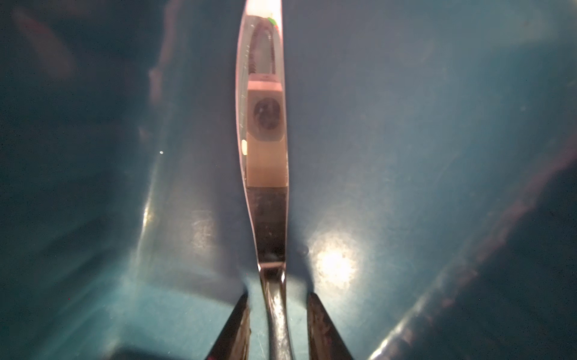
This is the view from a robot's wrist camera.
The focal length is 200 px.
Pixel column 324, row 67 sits 63 mm from the camera.
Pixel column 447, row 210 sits 83 mm from the camera.
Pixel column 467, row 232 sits 87 mm from the camera.
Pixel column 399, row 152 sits 74 mm from the camera.
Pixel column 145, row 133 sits 64 mm from the camera.
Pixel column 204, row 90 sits 62 mm from the camera.
